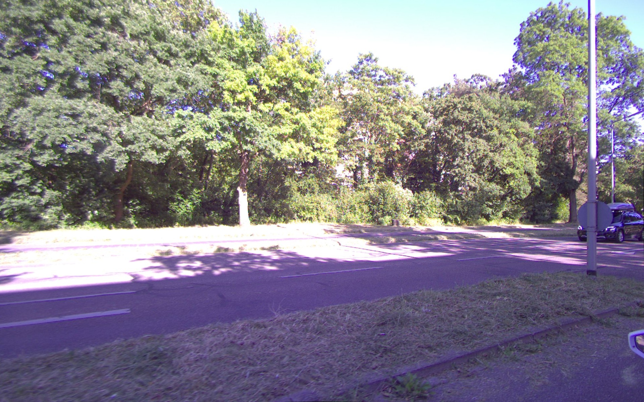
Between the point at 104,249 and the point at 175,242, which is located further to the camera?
the point at 175,242

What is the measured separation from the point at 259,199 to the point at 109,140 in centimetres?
1343

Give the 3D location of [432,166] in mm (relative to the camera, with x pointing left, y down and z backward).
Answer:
(-12309, -4070, -37517)

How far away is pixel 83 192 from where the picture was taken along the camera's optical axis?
60.5ft

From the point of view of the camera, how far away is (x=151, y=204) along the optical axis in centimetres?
2277

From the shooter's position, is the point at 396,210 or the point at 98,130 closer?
the point at 98,130

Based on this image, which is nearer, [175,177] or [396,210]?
[175,177]

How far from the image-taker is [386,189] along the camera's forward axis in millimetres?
27721

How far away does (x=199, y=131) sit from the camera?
14614 millimetres

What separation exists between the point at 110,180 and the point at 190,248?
10908 millimetres

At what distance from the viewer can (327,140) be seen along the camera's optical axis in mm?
18881

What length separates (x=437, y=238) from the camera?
17.4 metres

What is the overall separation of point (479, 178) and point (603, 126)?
1953 centimetres

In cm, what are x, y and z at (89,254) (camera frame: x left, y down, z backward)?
(769, 162, -1080)

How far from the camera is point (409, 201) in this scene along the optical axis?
29849 millimetres

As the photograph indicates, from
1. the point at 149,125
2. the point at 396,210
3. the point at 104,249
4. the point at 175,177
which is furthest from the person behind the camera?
the point at 396,210

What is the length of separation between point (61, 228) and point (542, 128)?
4244cm

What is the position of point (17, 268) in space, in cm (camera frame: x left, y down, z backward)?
(762, 155, -820)

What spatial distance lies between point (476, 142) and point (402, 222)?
9.38 metres

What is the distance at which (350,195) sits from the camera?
29.9 metres

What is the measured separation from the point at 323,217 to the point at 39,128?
1964cm

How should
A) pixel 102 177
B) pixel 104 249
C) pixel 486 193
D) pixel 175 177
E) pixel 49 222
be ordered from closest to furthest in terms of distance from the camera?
pixel 104 249
pixel 49 222
pixel 102 177
pixel 175 177
pixel 486 193

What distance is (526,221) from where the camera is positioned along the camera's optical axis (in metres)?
31.6
